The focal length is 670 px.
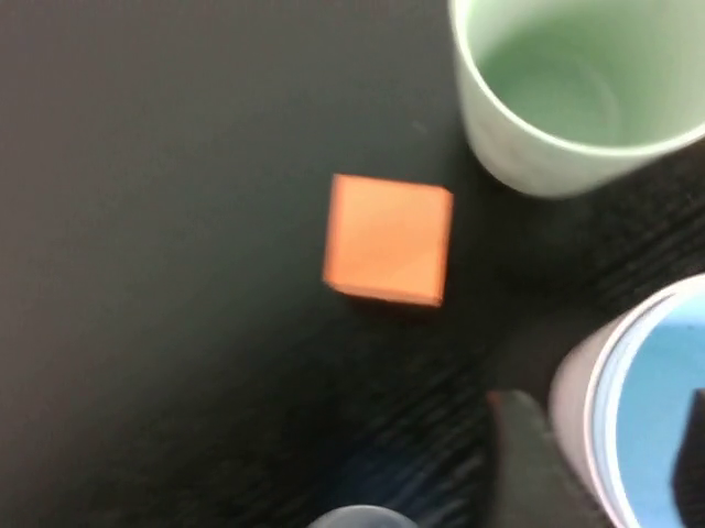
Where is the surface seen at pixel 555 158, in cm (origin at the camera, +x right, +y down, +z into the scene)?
(5.4, -3.0, 18.2)

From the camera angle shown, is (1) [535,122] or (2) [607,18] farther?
(1) [535,122]

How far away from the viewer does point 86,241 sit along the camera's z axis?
0.912 feet

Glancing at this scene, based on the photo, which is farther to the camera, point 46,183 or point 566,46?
point 46,183

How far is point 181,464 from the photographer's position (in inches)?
10.14

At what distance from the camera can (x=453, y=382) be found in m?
0.25

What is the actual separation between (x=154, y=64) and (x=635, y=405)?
0.24 m

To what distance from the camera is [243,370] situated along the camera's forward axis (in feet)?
0.86

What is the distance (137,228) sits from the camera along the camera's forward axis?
277 mm

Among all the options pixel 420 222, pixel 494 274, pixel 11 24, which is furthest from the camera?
pixel 11 24

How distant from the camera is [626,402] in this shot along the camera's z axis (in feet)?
0.80

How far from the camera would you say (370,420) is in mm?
254

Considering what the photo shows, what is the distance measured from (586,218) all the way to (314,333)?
0.378 ft

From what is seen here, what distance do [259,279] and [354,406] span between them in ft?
0.21

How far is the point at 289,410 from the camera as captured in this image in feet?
0.85

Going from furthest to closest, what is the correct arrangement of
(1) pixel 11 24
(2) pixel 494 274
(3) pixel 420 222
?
(1) pixel 11 24 → (2) pixel 494 274 → (3) pixel 420 222

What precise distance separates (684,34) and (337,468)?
7.29 inches

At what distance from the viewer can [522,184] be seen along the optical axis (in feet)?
0.79

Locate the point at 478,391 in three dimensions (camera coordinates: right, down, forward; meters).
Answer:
(0.046, 0.045, 0.253)

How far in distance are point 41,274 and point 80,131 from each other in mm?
63

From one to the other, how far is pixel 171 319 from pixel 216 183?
0.193 ft

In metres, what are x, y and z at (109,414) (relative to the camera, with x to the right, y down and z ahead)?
(-0.096, 0.056, 0.265)
